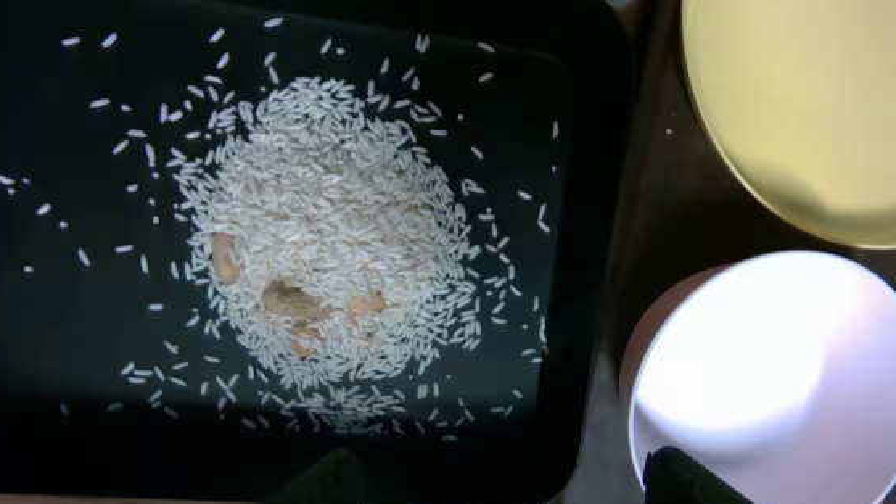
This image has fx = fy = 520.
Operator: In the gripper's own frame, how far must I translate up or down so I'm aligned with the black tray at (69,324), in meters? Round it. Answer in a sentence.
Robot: The gripper's vertical error to the black tray at (69,324), expressed in its own frame, is 0.03 m down.
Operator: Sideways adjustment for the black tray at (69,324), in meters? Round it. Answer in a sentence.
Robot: The left/right gap between the gripper fingers and the black tray at (69,324) measures 0.17 m left.
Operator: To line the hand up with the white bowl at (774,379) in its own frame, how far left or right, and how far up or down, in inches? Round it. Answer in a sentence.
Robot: To line the gripper up with the white bowl at (774,379) in its own frame, it should move 5 in right and 3 in down.
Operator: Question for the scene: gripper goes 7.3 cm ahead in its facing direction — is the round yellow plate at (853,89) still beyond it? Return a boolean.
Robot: true
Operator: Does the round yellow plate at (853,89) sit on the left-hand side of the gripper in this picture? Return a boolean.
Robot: false
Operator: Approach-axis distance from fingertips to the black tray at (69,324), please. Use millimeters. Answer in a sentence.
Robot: Depth-wise, along the approach, the black tray at (69,324) lies in front of the fingers by 106 mm.
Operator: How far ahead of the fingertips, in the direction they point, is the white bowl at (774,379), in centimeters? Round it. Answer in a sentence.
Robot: The gripper's remaining advance to be level with the white bowl at (774,379) is 13 cm.
